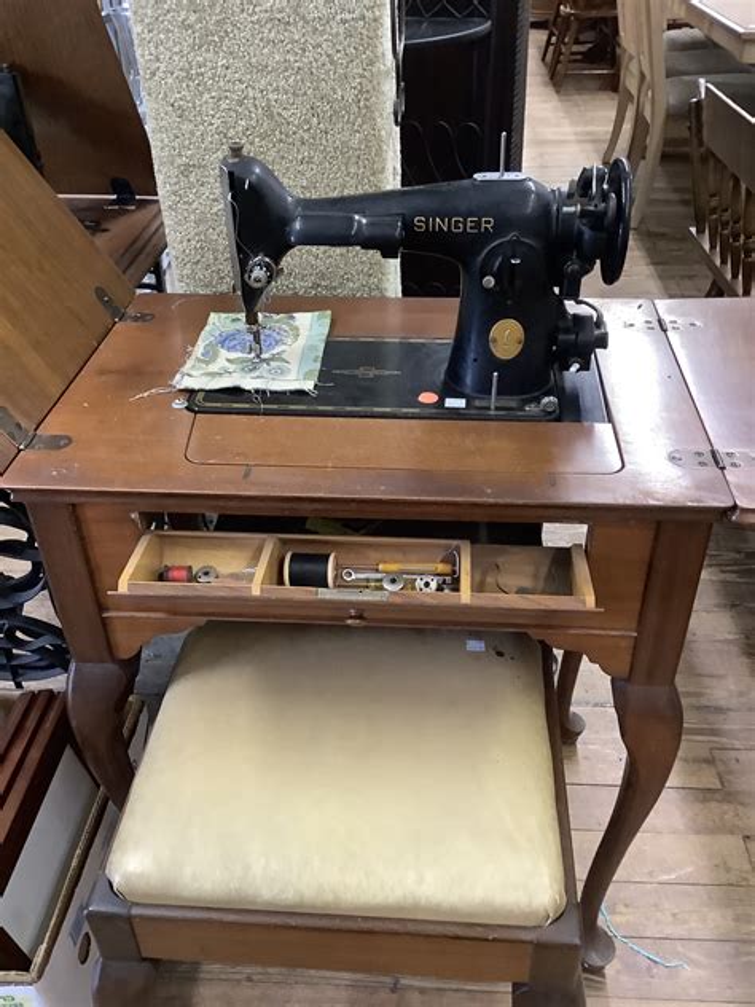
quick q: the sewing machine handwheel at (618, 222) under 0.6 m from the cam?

no

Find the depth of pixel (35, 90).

Roughly 1.80 m.

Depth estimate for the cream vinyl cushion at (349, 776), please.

Maybe 1.35 m.

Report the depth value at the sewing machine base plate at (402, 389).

Estimated at 1.37 m.

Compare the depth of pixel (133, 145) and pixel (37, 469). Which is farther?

Pixel (133, 145), by depth.

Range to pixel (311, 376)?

I'd say 1.38 m.

